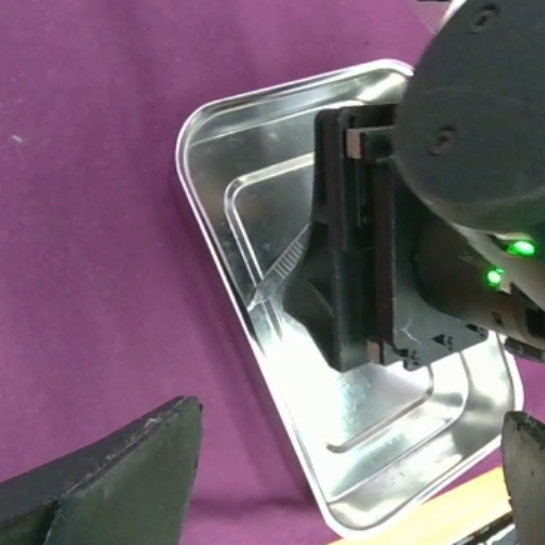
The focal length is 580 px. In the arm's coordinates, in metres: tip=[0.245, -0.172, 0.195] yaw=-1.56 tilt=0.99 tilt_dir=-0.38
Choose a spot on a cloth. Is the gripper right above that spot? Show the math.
Cloth: pixel (48, 299)
Where the gripper would land: (177, 376)
Gap right in the image ~ -0.063 m
Gap up in the image ~ 0.036 m
Image right, in the arm's axes = (cos(yaw), sin(yaw)) = (cos(-1.56), sin(-1.56)) = (0.011, -1.000)
Image up, in the arm's axes = (-sin(yaw), cos(yaw)) = (1.000, 0.011)
Move = gap right * image right + gap up * image up = -0.063 * (0.011, -1.000) + 0.036 * (1.000, 0.011) = (0.035, 0.063) m
Goal = tip + move = (0.245, -0.172) + (0.035, 0.063) = (0.280, -0.109) m
Length of the move = sqrt(0.035**2 + 0.063**2) = 0.072 m
Lined up (within 0.02 m)? 0.072 >= 0.02, so no
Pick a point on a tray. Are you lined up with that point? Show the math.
Tray: pixel (382, 436)
Where the gripper would land: (177, 376)
Gap right in the image ~ 0.134 m
Gap up in the image ~ -0.039 m
Image right, in the arm's axes = (cos(yaw), sin(yaw)) = (cos(-1.56), sin(-1.56)) = (0.011, -1.000)
Image up, in the arm's axes = (-sin(yaw), cos(yaw)) = (1.000, 0.011)
Move = gap right * image right + gap up * image up = 0.134 * (0.011, -1.000) + (-0.039) * (1.000, 0.011) = (-0.038, -0.134) m
Goal = tip + move = (0.245, -0.172) + (-0.038, -0.134) = (0.207, -0.306) m
Length of the move = sqrt((-0.038)**2 + (-0.134)**2) = 0.139 m
Lined up (within 0.02 m)? 0.139 >= 0.02, so no
